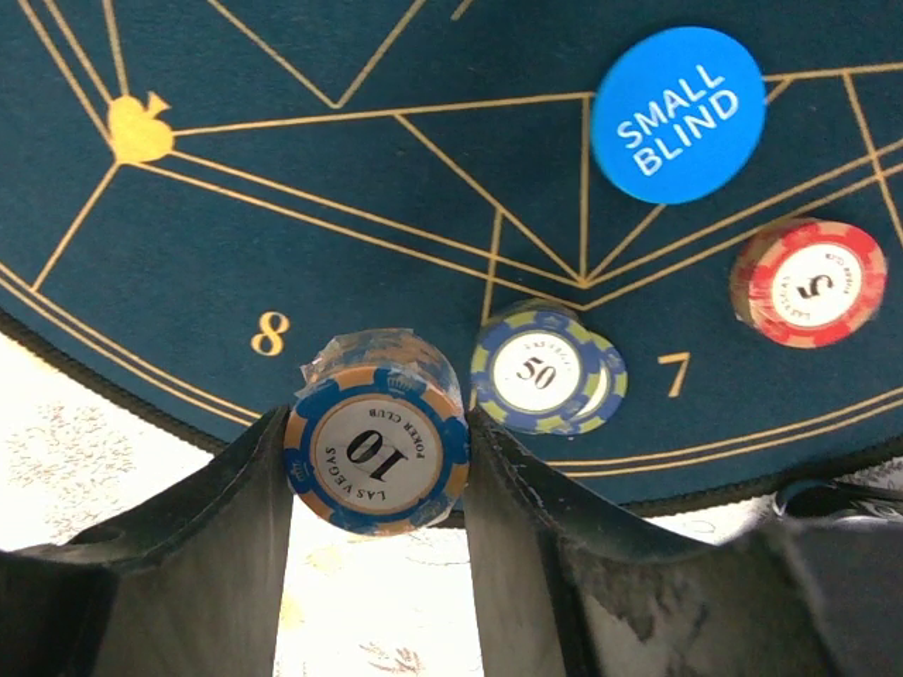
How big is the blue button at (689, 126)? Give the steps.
True size ≈ 4.9 cm
Edge pixels: (621, 58), (735, 172)
Size in pixels = √((735 − 621)² + (172 − 58)²) = 161 px
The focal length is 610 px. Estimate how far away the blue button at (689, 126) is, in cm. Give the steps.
Distance = focal length × true size ÷ size in pixels = 610 × 4.9 ÷ 161 = 18.6 cm
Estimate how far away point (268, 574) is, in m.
0.108
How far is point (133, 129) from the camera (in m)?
0.198
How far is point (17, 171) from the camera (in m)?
0.204
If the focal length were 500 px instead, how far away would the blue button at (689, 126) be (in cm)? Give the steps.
Distance = focal length × true size ÷ size in pixels = 500 × 4.9 ÷ 161 = 15.2 cm
